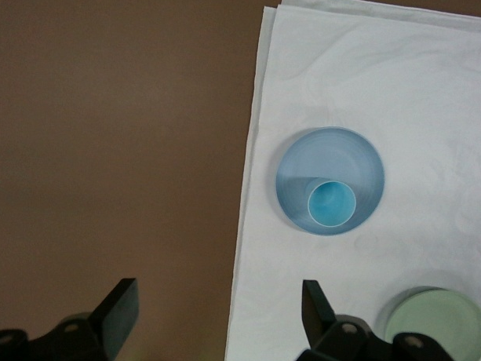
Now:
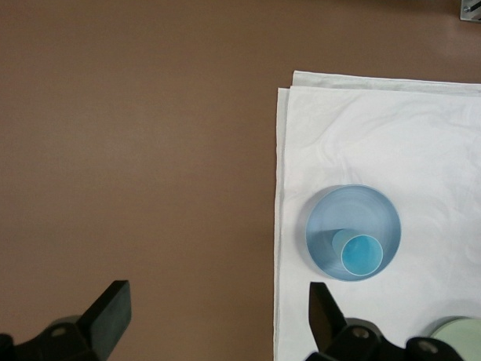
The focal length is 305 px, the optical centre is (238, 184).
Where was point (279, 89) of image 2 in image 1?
[265, 8]
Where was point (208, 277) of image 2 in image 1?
[167, 214]
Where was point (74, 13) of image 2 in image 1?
out of view
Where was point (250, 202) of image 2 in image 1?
[220, 137]
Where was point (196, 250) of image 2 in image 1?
[157, 184]
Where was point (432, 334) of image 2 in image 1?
[402, 303]
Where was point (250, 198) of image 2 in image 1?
[220, 132]
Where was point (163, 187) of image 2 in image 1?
[125, 110]
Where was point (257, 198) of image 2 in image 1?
[228, 133]
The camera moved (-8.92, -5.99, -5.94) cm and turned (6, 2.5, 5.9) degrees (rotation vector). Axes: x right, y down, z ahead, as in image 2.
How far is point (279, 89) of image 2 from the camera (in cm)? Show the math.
In image 1: (265, 8)
Lens distortion: small
Without the rotation = (265, 8) rotated by (-6, -2.5, -5.9) degrees = (235, 47)
Shift in x = 235 − 279 = -44 px
Pixels from centre = 235 − 238 = -3 px
Depth = (focal length × move right − pixels from centre × move ahead) ÷ shift = (305 × (-8.92) − (-3) × (-5.94)) ÷ (-44) = (-2720.6 − 17.82) ÷ (-44) = -2738.42 ÷ (-44) = 62.2 cm
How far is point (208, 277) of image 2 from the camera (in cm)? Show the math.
In image 1: (167, 214)
Lens distortion: small
Without the rotation = (167, 214) rotated by (-6, -2.5, -5.9) degrees = (157, 255)
Shift in x = 157 − 208 = -51 px
Pixels from centre = 157 − 238 = -81 px
Depth = (focal length × move right − pixels from centre × move ahead) ÷ shift = (305 × (-8.92) − (-81) × (-5.94)) ÷ (-51) = (-2720.6 − 481.14) ÷ (-51) = -3201.74 ÷ (-51) = 62.8 cm
